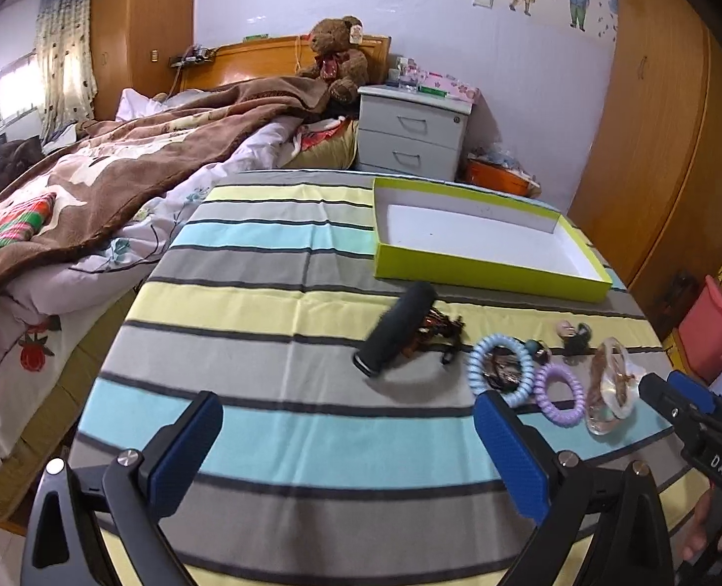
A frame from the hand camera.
The surface at [420, 176] has a depth from the camera of 41.9 inches.
The surface at [430, 289] has a depth from the camera of 6.7 inches.
The surface at [410, 157] has a depth from the camera of 40.5 inches.
The surface at [404, 373] has a depth from the camera of 7.8 inches.
The surface at [306, 71] has a depth from the camera of 40.6 inches.
